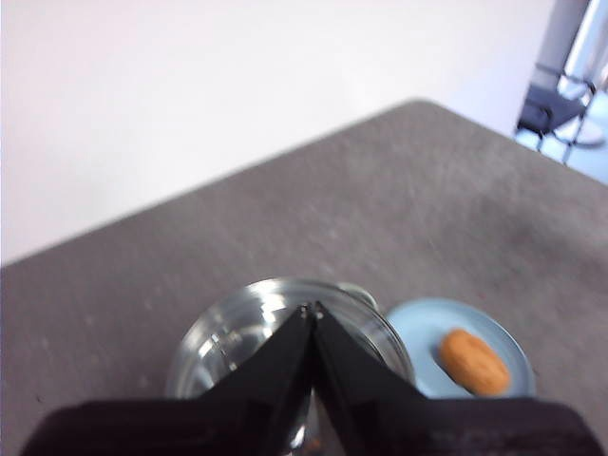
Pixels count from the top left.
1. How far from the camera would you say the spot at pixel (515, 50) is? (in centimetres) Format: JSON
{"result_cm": 141.6}
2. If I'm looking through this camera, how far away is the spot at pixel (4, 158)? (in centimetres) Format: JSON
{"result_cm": 65.1}
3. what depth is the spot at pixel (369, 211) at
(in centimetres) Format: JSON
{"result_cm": 83.5}
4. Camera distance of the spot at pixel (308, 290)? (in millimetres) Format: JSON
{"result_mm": 507}
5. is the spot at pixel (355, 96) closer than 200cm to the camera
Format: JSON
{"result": true}
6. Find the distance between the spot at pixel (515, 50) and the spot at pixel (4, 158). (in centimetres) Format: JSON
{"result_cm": 144.4}
